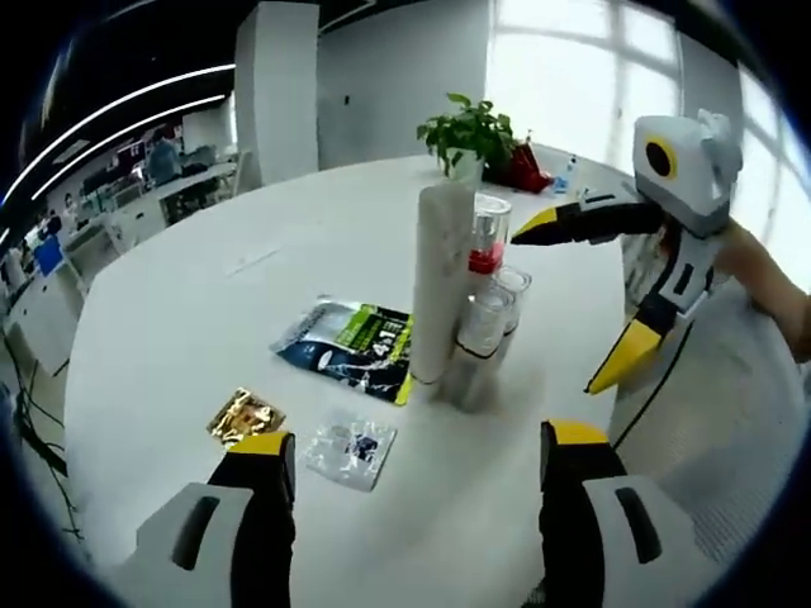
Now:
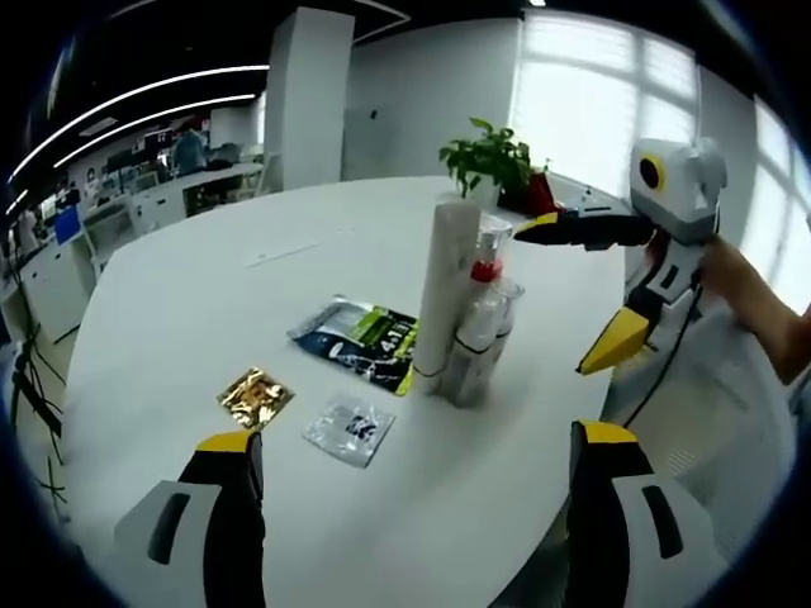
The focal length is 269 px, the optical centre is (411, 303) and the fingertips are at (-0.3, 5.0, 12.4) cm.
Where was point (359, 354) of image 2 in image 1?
[350, 363]
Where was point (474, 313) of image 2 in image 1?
[476, 313]
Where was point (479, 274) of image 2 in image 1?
[478, 265]
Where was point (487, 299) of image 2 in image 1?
[490, 297]
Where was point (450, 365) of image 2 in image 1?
[452, 369]
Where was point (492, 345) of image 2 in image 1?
[498, 346]
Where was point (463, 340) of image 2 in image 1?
[465, 344]
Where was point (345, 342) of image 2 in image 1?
[334, 350]
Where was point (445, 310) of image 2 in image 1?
[442, 311]
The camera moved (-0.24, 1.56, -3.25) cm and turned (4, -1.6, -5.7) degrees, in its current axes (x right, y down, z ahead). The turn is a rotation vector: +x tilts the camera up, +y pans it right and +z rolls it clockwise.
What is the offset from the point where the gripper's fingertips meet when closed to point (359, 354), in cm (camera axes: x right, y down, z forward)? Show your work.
Match in image 1: (350, 363)
Lens distortion: small
Without the rotation = (350, 363) rotated by (-4, 1.6, 5.7) degrees = (350, 376)
Parallax in y = 376 − 354 = 22 px
Pixels from centre = 376 − 303 = 73 px
Depth = (focal length × move down − pixels from centre × move ahead) / parallax = (269 × 1.56 − 73 × (-3.25)) / 22 = (419.64 − (-237.25)) / 22 = 656.89 / 22 = 29.9 cm
Right of the camera ≈ -5.9 cm
Down from the camera ≈ 5.8 cm
From the fingertips = (right, down, depth) − fingertips = (-5.9, 5.8, 29.9) − (-0.3, 5.0, 12.4) = (-5.6, 0.8, 17.5) cm
Between the fingers? no
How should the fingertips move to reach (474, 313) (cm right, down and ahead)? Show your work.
Match in image 1: (476, 313)
Lens distortion: small
Without the rotation = (476, 313) rotated by (-4, 1.6, 5.7) degrees = (482, 339)
Parallax in y = 339 − 313 = 26 px
Pixels from centre = 339 − 303 = 36 px
Depth = (focal length × move down − pixels from centre × move ahead) / parallax = (269 × 1.56 − 36 × (-3.25)) / 26 = (419.64 − (-117)) / 26 = 536.64 / 26 = 20.6 cm
Right of the camera ≈ 5.0 cm
Down from the camera ≈ 0.8 cm
From the fingertips = (right, down, depth) − fingertips = (5.0, 0.8, 20.6) − (-0.3, 5.0, 12.4) = (5.3, -4.2, 8.2) cm
Between the fingers? no
